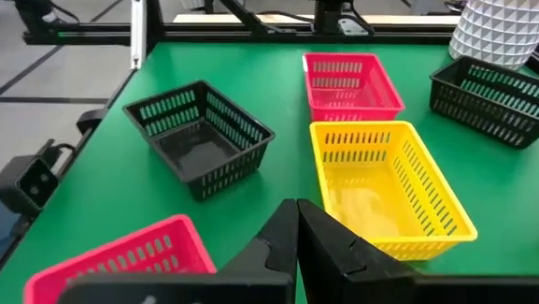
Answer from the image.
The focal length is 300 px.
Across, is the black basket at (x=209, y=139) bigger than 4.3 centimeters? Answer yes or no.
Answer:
yes
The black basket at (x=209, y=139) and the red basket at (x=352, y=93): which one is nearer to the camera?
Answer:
the black basket
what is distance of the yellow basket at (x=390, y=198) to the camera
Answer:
31.5 centimeters
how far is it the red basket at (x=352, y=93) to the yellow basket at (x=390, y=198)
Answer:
20.8 centimeters
